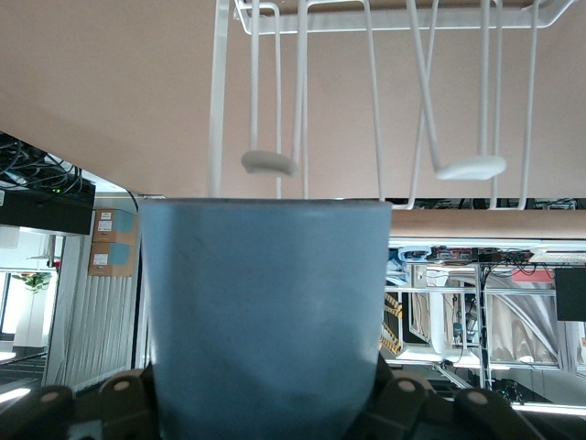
Need to know if the spot at pixel (319,389) is further from the camera than the spot at pixel (207,138). Reply YES or NO.
=> NO.
how much further back is the spot at pixel (157,91) compared to the cup seen at (265,316)
Report lengths in inches. Round it.
=> 12 in.
Which of the two, the spot at pixel (334,249) or the spot at pixel (332,152), is further from the camera?
=> The spot at pixel (332,152).
Depth of the spot at pixel (344,317) from the viewer in inches? Round it.
=> 4 in.
From this vantage point, how far off is the spot at pixel (237,414) in inches? Round it.
=> 4 in.
